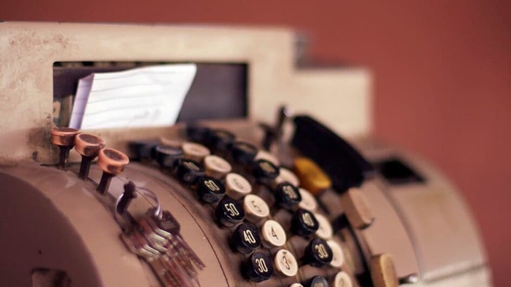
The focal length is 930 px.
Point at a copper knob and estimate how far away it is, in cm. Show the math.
Pixel: (110, 166)
Edges: (100, 193), (116, 149)
Size in the image = √((116 - 100)² + (193 - 149)²) = 47 px
Actual size ≈ 2.4 cm
Depth = focal length · actual size / size in the image = 930 · 2.4 / 47 = 47.5 cm
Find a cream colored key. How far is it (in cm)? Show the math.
Pixel: (356, 208)
Edges: (348, 189), (365, 227)
Size in the image = √((365 - 348)² + (227 - 189)²) = 42 px
Actual size ≈ 2.6 cm
Depth = focal length · actual size / size in the image = 930 · 2.6 / 42 = 57.6 cm
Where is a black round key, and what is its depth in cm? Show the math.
Pixel: (318, 253)
Edges: (305, 249), (333, 257)
Size in the image = √((333 - 305)² + (257 - 249)²) = 29 px
Actual size ≈ 1.7 cm
Depth = focal length · actual size / size in the image = 930 · 1.7 / 29 = 54.5 cm
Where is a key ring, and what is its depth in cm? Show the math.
Pixel: (146, 196)
Edges: (113, 210), (158, 200)
Size in the image = √((158 - 113)² + (210 - 200)²) = 46 px
Actual size ≈ 2.5 cm
Depth = focal length · actual size / size in the image = 930 · 2.5 / 46 = 50.5 cm
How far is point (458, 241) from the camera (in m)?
0.665
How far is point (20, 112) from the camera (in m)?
0.531
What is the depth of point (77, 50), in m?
0.553
